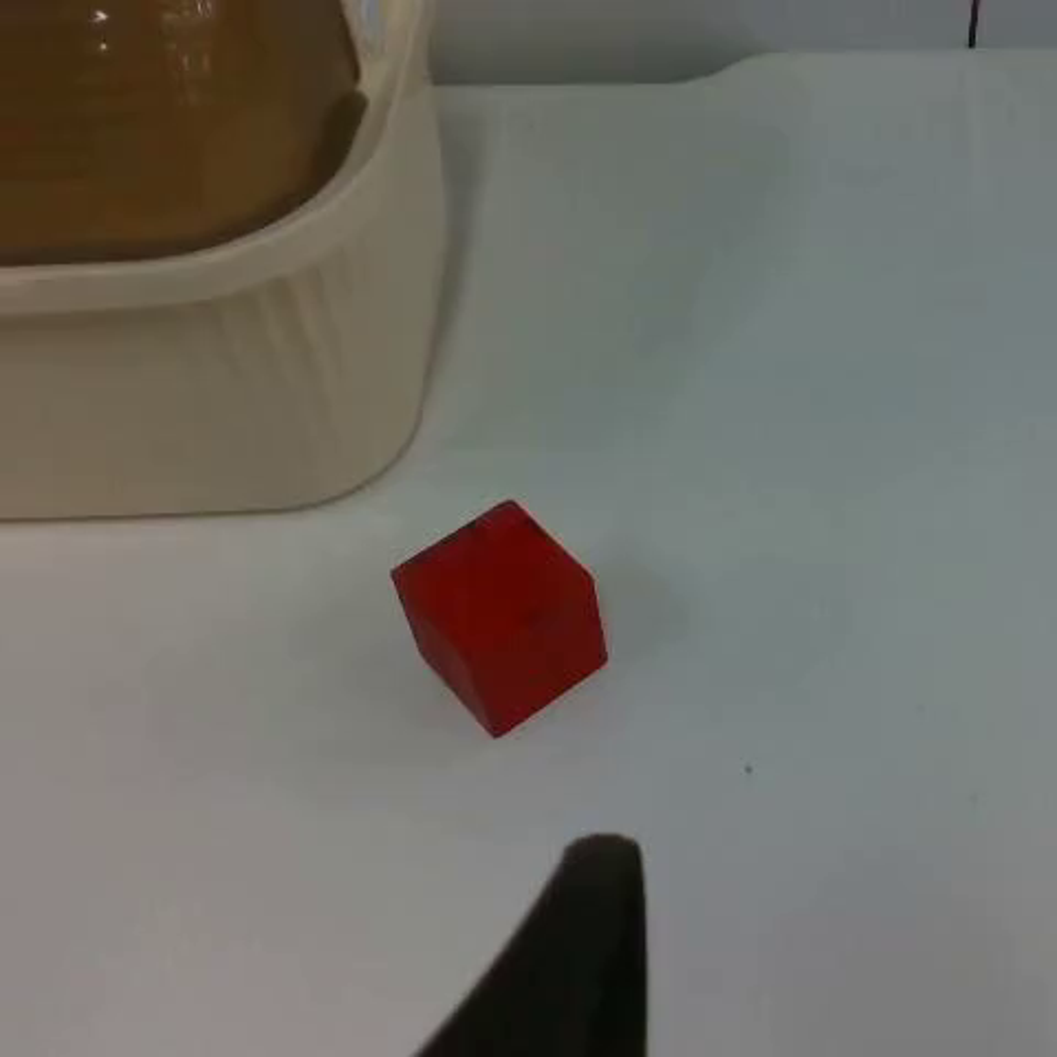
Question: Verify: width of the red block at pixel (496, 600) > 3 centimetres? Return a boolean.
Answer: True

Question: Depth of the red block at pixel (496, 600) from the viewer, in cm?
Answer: 42.5 centimetres

